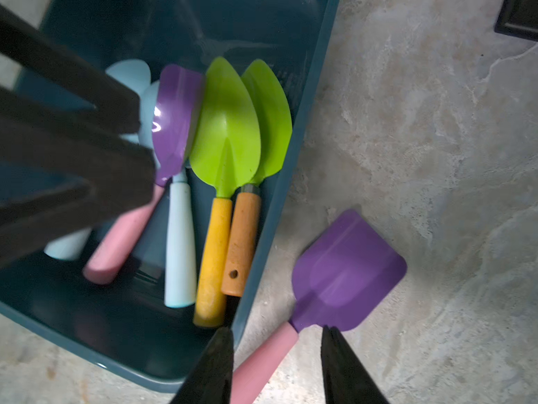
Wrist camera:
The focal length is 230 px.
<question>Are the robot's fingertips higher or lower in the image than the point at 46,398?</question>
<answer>In the image, the robot's fingertips appear higher than the point at 46,398.</answer>
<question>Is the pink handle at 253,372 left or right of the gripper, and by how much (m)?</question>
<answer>Maybe 0.015 metres to the left.</answer>
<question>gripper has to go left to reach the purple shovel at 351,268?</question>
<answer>No.</answer>
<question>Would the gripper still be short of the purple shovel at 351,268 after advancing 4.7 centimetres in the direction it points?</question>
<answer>Yes.</answer>
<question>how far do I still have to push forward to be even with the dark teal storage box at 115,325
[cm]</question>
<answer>5.8 centimetres in the pointing direction.</answer>
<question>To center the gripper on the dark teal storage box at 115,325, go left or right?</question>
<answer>Left, that's it.</answer>
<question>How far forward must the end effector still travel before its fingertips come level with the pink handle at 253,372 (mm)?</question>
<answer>I'd say 53 millimetres.</answer>
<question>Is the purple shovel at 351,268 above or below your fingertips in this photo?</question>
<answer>In the photo, the purple shovel at 351,268 is above the fingertips.</answer>
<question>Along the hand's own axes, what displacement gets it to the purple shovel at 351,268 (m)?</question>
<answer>In the end effector's own frame, reaching the purple shovel at 351,268 takes a move of 0.067 metres to the right, 0.044 metres down and 0.094 metres forward.</answer>
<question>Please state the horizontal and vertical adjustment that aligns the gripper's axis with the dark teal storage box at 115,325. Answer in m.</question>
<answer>It's 0.120 metres to the left and 0.067 metres down in the gripper's frame.</answer>
